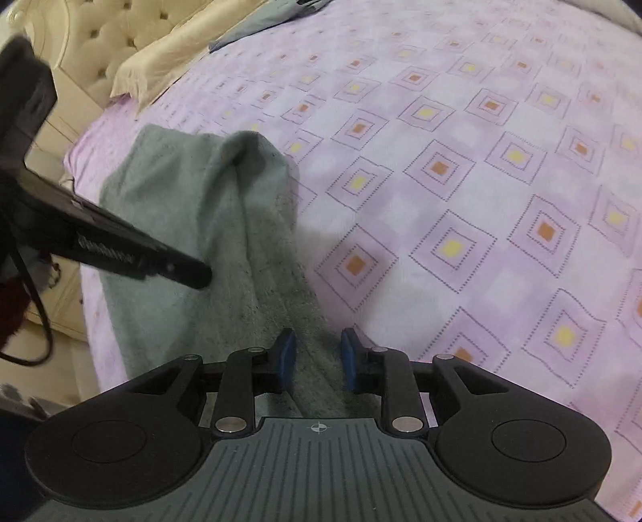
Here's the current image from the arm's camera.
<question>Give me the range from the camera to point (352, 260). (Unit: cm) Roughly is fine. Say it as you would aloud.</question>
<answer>Eighteen centimetres.</answer>
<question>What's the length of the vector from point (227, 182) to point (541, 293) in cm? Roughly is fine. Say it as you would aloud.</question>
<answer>Twenty-four centimetres.</answer>
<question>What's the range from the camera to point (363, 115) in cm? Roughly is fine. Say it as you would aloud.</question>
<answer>Twenty-two centimetres.</answer>
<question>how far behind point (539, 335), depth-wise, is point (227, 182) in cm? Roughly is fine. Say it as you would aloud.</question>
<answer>Twelve centimetres.</answer>
